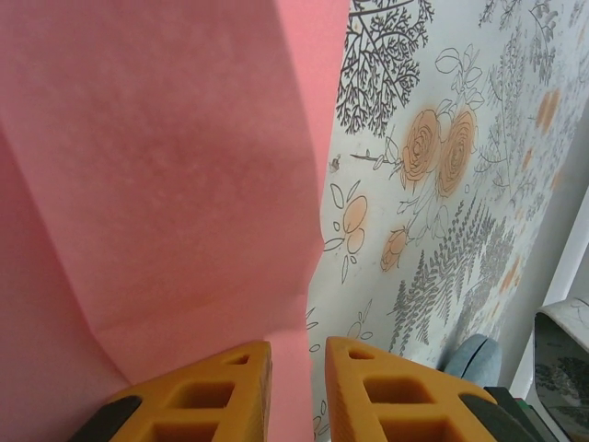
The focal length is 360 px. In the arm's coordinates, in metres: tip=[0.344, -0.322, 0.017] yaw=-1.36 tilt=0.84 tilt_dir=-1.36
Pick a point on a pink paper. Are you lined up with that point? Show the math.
Pink paper: at (168, 126)
Going straight down, the gripper lands at: (276, 341)
Error right in the picture ≈ -0.022 m
Error up in the picture ≈ 0.061 m
Picture right, in the arm's axes = (cos(yaw), sin(yaw)) = (cos(-1.36), sin(-1.36)) = (0.209, -0.978)
Picture up, in the arm's axes = (-sin(yaw), cos(yaw)) = (0.978, 0.209)
Move = error right · picture right + error up · picture up = -0.022 · (0.209, -0.978) + 0.061 · (0.978, 0.209) = (0.055, 0.034) m
Goal = tip + move = (0.344, -0.322) + (0.055, 0.034) = (0.399, -0.288) m
Distance to move = √(0.055² + 0.034²) = 0.065 m
Lined up (within 0.02 m)? 0.065 ≥ 0.02, so no
